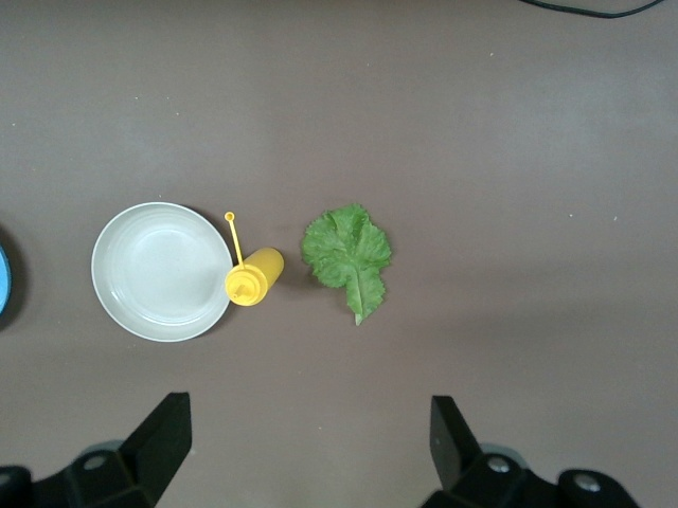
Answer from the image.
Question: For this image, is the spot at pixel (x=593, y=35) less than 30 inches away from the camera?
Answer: yes

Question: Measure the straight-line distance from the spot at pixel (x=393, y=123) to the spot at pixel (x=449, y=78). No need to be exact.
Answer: approximately 4 inches

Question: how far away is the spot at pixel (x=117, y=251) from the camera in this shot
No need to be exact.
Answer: approximately 23 inches

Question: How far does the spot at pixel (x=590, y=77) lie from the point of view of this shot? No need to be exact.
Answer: approximately 21 inches

